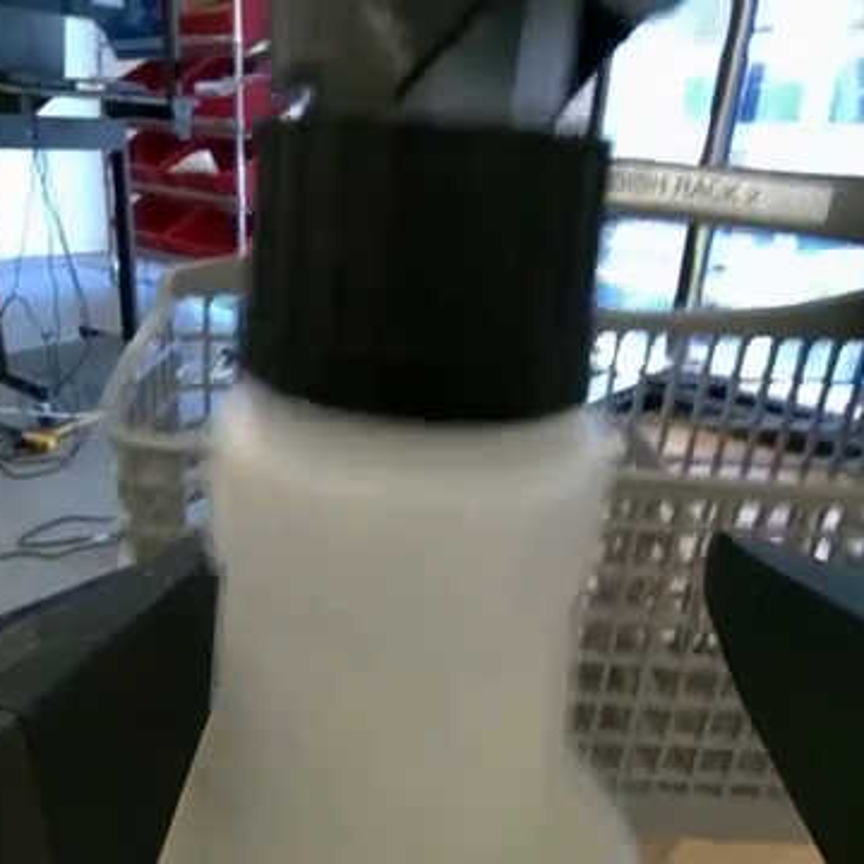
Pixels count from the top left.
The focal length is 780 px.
<question>How does the arm need to move the fingertips, in the gripper frame, to reach the grey bar at (747, 193)?
a: left by 4 inches, up by 2 inches, forward by 7 inches b: right by 4 inches, down by 2 inches, forward by 7 inches c: left by 4 inches, down by 2 inches, forward by 7 inches d: right by 4 inches, up by 2 inches, forward by 7 inches</question>
<answer>d: right by 4 inches, up by 2 inches, forward by 7 inches</answer>
